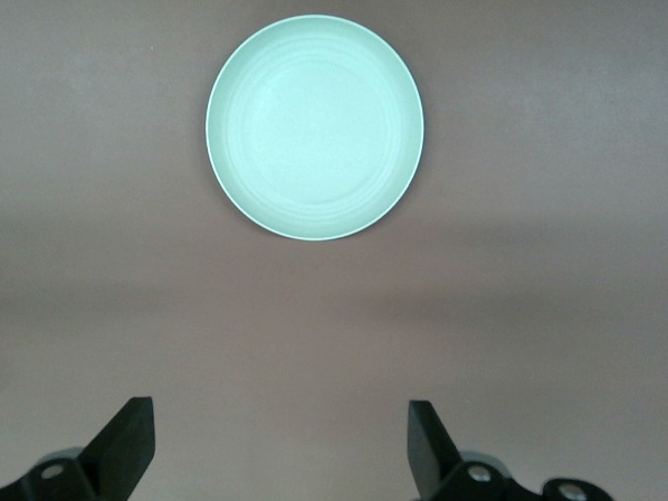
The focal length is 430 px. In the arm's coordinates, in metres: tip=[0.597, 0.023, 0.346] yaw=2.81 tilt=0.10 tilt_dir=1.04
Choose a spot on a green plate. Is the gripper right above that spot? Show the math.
Green plate: at (313, 128)
Spot straight below the gripper: (306, 239)
Offset right in the picture ≈ 0.009 m
Offset up in the picture ≈ 0.124 m
Picture right, in the arm's axes = (cos(yaw), sin(yaw)) = (cos(2.81), sin(2.81)) = (-0.946, 0.326)
Picture up, in the arm's axes = (-sin(yaw), cos(yaw)) = (-0.326, -0.946)
Move = offset right × picture right + offset up × picture up = 0.009 × (-0.946, 0.326) + 0.124 × (-0.326, -0.946) = (-0.049, -0.114) m
Target = tip + move = (0.597, 0.023) + (-0.049, -0.114) = (0.548, -0.091) m
Length of the move = √((-0.049)² + (-0.114)²) = 0.124 m
Lined up (within 0.02 m)? 0.124 ≥ 0.02, so no
